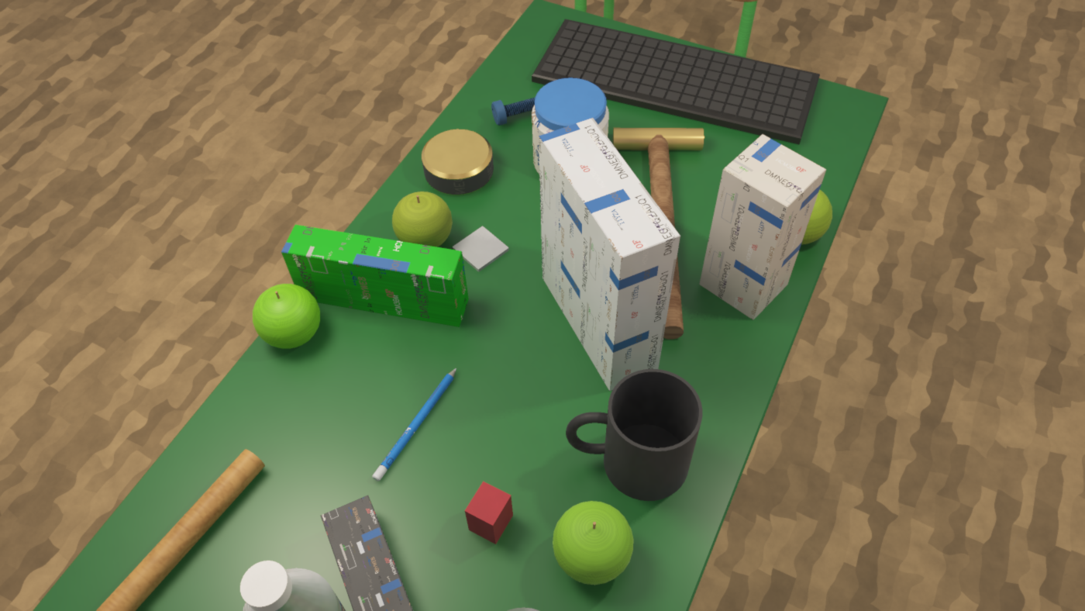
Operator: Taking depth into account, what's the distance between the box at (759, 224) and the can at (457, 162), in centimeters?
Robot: 38.0 centimeters.
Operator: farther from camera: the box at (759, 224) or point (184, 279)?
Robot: Point (184, 279).
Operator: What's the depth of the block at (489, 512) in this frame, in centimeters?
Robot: 77.7 centimeters.
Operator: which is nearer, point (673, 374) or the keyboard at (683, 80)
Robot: Point (673, 374).
